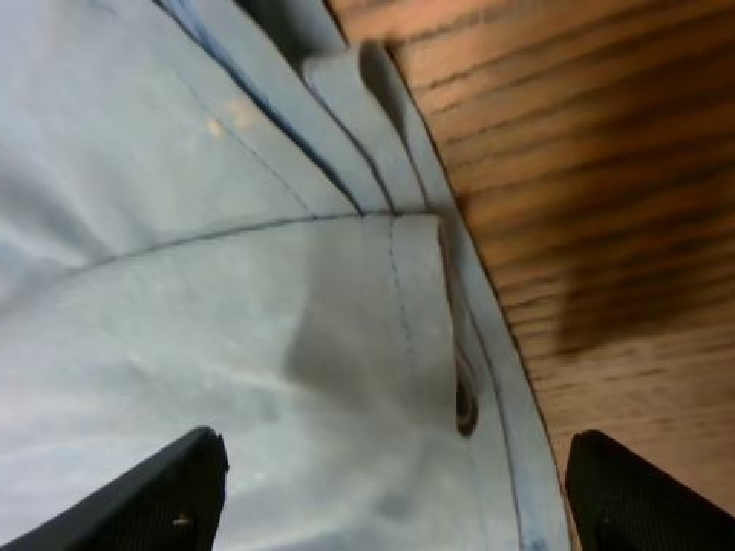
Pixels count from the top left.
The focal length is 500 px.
range to the cloth located at 74,104: 11.1 cm
left or right the cloth located at 74,104: left
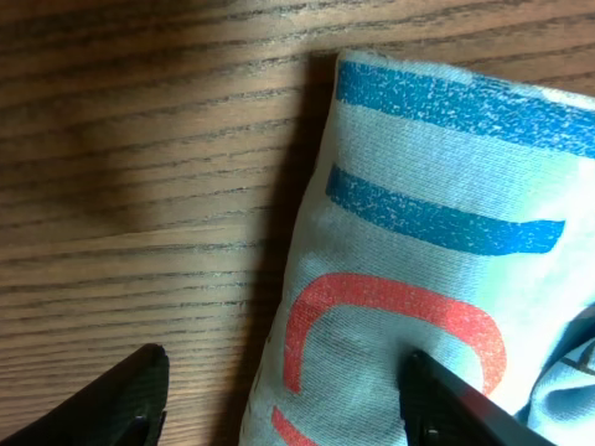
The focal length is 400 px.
range to the cloth located at 486,253: 7.8 cm
left or right the cloth located at 486,253: right
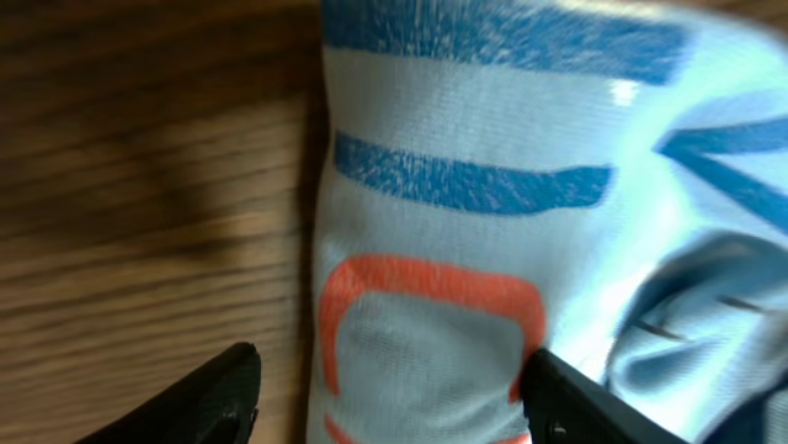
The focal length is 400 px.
range to the cloth located at 557,167: 6.7 cm
left or right the cloth located at 557,167: right
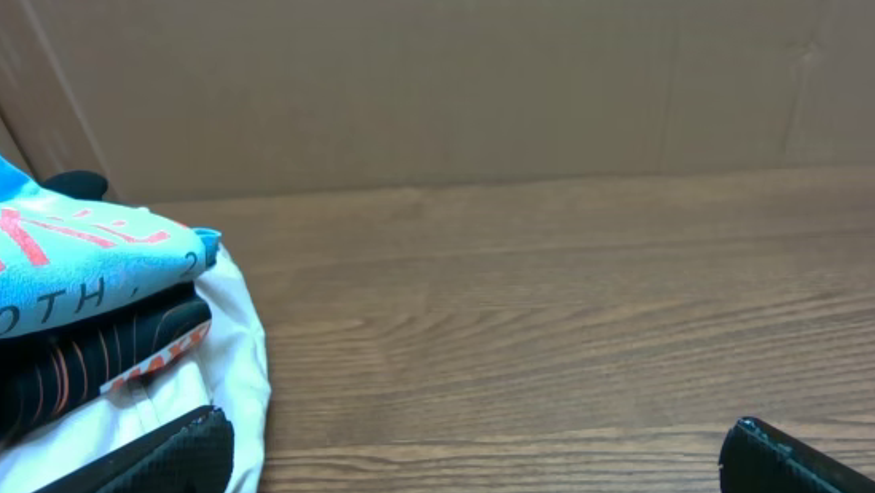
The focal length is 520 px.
range to the cloth located at 70,257: 21.6 cm
left or right the cloth located at 70,257: left
